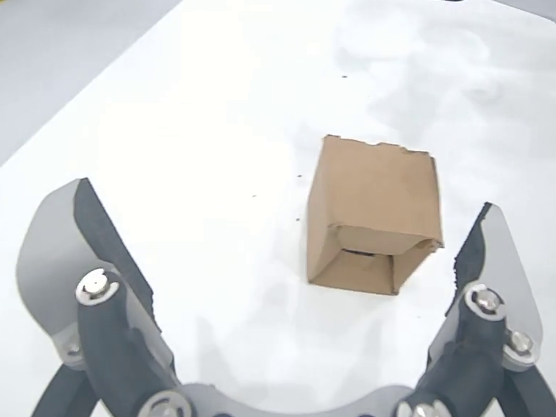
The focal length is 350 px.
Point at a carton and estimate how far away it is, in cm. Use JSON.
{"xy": [372, 213], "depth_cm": 20.9}
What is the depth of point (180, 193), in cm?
30.2
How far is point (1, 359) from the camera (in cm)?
21.0
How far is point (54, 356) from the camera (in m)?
0.217
